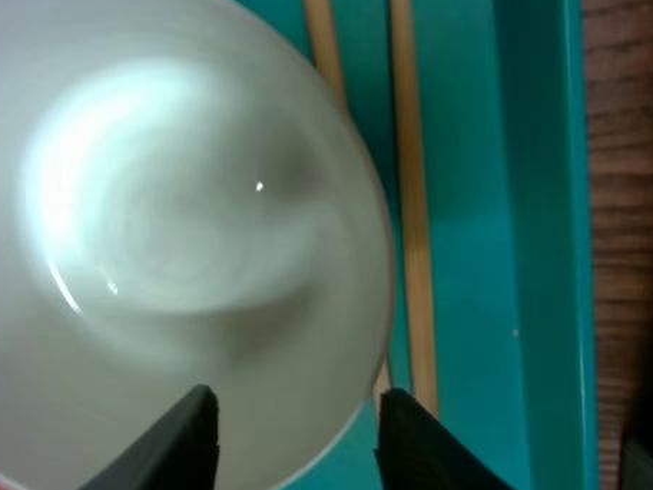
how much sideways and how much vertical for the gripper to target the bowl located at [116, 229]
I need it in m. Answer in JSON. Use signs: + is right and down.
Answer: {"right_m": -0.053, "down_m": -0.018}
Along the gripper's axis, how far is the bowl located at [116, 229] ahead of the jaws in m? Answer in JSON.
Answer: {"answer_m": 0.052}
